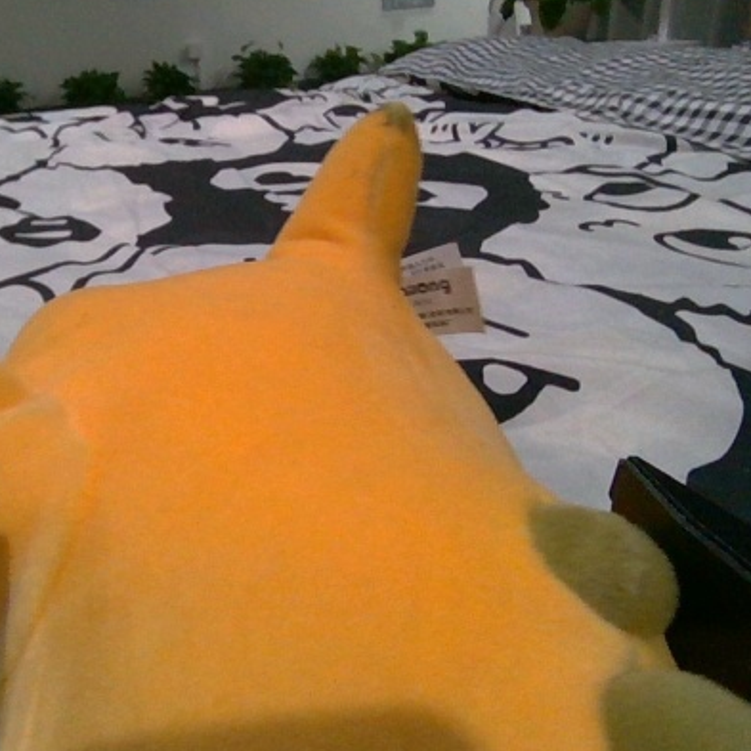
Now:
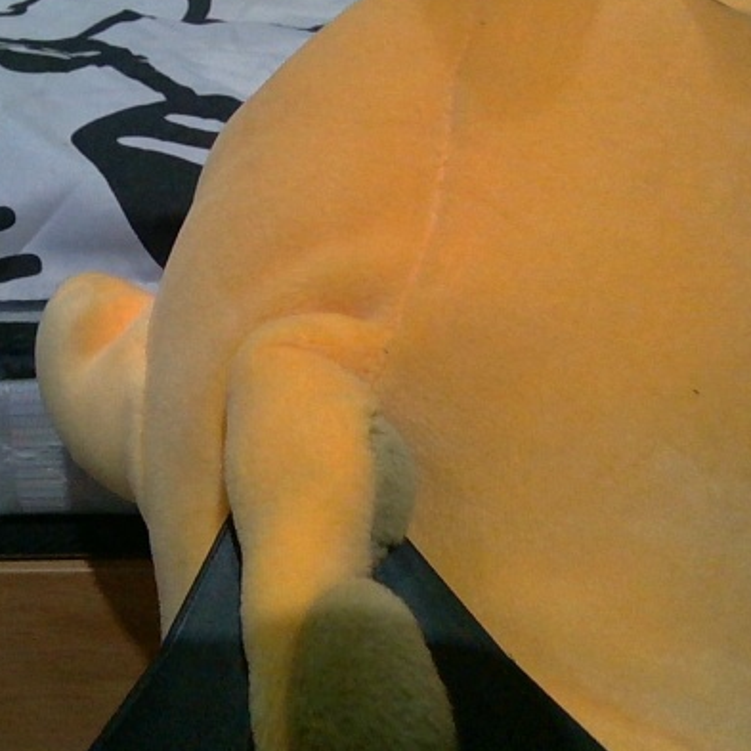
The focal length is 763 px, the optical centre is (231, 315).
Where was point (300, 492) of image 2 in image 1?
moved
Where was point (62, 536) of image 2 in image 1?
out of view
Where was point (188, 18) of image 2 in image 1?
hidden
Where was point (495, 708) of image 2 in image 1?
on the gripper
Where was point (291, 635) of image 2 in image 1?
on the gripper
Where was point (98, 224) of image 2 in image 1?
out of view
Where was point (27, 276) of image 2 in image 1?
out of view
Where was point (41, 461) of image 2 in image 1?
out of view
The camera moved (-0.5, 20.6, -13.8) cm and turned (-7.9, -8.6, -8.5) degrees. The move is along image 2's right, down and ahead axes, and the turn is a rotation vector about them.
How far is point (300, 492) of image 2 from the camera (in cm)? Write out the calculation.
In image 1: it moved, so can't triangulate
Depth ≈ 7.0 cm
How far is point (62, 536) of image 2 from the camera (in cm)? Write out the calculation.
In image 1: out of view, so can't triangulate
Depth ≈ 24.3 cm
